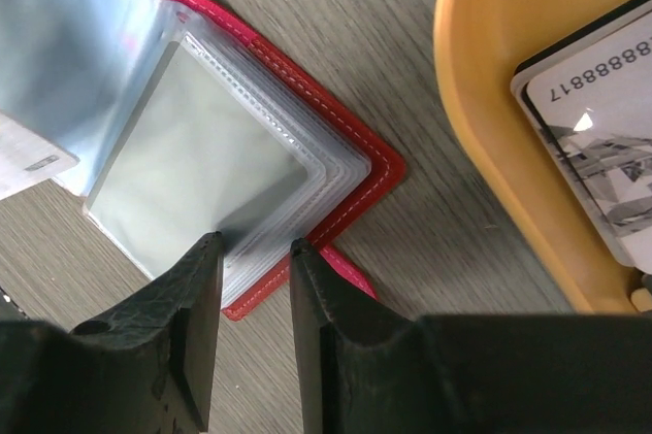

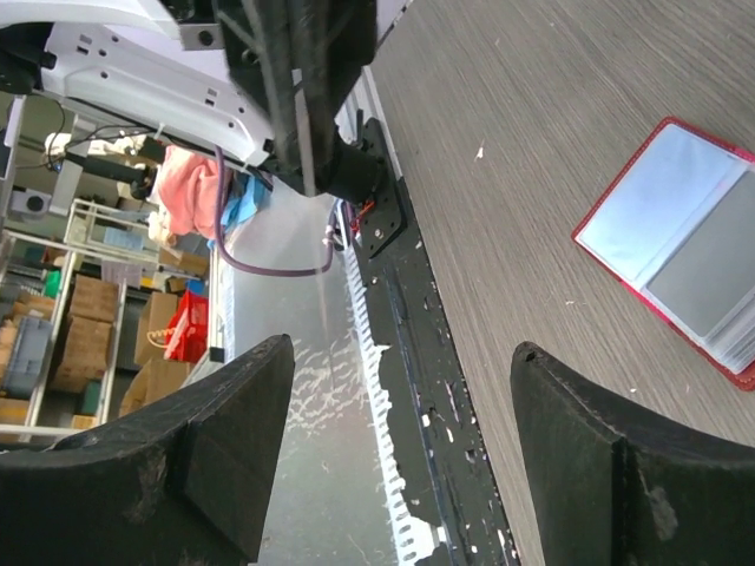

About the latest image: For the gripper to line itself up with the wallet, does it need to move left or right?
right
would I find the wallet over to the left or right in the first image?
left
